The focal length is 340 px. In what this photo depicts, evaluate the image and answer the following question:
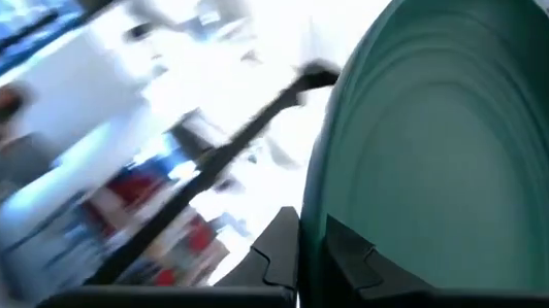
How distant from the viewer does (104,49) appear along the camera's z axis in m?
2.83

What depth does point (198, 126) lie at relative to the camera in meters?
2.88

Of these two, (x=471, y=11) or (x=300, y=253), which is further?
(x=471, y=11)

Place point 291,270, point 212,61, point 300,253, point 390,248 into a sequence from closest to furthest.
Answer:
point 291,270
point 300,253
point 390,248
point 212,61

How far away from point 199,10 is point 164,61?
52.5cm

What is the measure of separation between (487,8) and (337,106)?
122mm

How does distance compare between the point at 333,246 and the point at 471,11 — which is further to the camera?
the point at 471,11

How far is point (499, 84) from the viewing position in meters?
0.18

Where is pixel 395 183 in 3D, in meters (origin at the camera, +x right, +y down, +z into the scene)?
(0.050, 0.013, 0.140)

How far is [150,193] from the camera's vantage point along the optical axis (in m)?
2.69

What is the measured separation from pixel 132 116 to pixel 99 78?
1.420 feet

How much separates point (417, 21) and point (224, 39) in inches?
116.62

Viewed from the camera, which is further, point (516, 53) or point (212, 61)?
point (212, 61)

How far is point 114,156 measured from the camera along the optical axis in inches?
107.30

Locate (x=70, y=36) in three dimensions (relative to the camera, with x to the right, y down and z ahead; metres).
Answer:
(-1.693, -0.976, 2.729)

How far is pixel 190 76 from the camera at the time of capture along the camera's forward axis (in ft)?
9.56

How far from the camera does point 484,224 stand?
0.17 metres

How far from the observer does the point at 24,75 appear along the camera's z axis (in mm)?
2578

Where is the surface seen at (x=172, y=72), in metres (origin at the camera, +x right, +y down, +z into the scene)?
(-0.887, -0.708, 2.896)

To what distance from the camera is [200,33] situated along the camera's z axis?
290.1 cm

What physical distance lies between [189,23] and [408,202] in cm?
307.9

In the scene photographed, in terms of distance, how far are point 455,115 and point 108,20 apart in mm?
3296

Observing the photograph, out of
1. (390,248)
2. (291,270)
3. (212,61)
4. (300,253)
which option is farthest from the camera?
(212,61)
